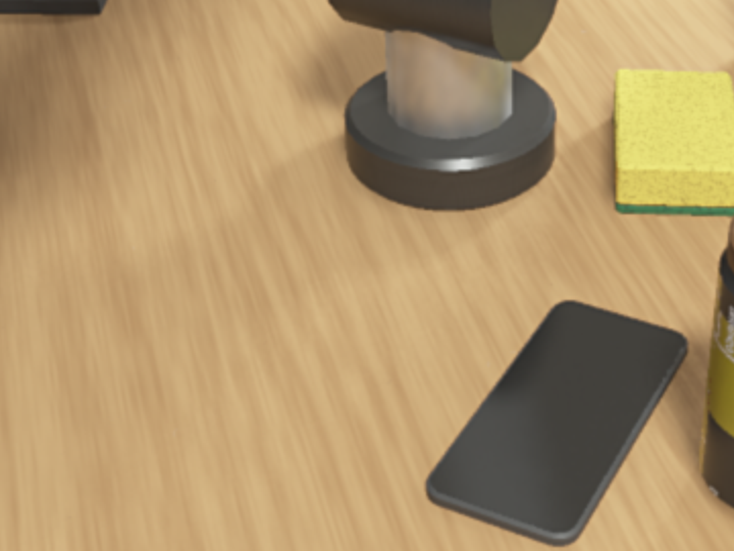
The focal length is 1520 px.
Taking depth into account, what's the distance between the phone at (559, 423) and point (204, 413) (centimeters)?
Around 17 centimetres

From this vantage point, how far off is the phone at (559, 423) (centimeters)?
Around 71 centimetres

Find the depth of point (435, 243). Use centimeters.
Around 84 centimetres

Point (339, 23) is it farther from camera than point (514, 239)? Write 1 for yes and 0 for no.
1

Estimate how far from the lens point (388, 21) is. Use centimeters.
Around 83 centimetres

